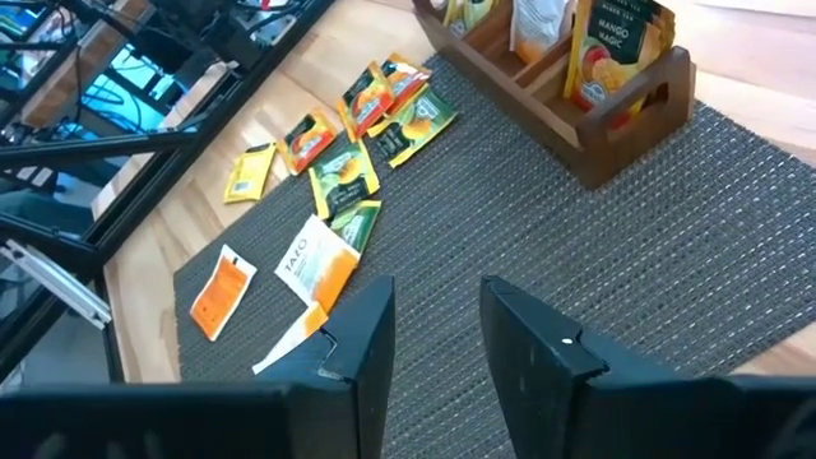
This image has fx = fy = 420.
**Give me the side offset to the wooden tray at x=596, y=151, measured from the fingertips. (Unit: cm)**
Right: 10.5 cm

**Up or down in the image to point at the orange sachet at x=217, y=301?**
Down

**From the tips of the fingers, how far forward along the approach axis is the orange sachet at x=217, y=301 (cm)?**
26.9 cm

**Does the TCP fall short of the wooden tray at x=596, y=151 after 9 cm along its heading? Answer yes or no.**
Yes

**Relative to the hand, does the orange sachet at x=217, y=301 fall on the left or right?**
Left

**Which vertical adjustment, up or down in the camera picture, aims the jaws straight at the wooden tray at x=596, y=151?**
Up

